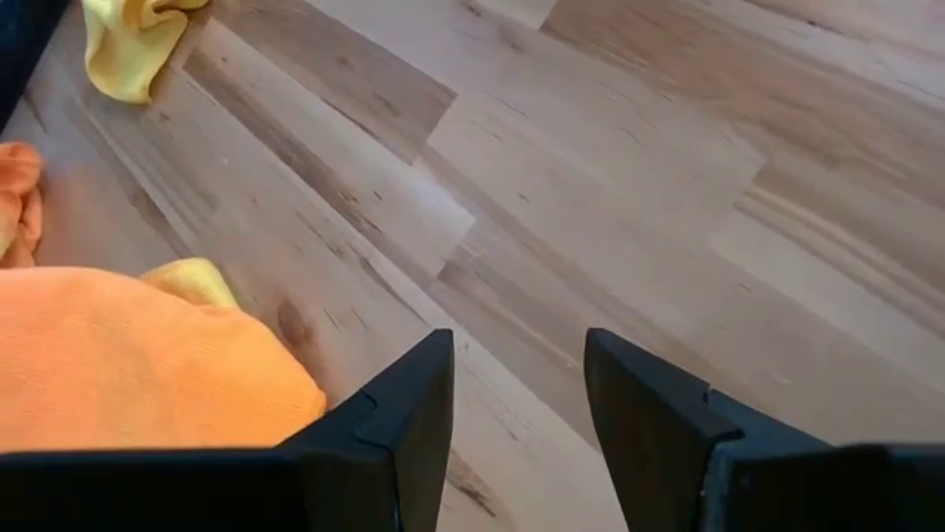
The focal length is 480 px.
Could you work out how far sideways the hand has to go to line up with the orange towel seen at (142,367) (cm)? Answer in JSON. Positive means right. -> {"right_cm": -18.0}
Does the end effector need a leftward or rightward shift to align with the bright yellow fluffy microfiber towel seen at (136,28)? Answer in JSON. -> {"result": "left"}
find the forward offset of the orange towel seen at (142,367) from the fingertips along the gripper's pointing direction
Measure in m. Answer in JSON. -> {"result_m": 0.109}
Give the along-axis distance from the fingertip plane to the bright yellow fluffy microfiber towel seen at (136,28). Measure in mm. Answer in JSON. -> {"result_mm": 287}
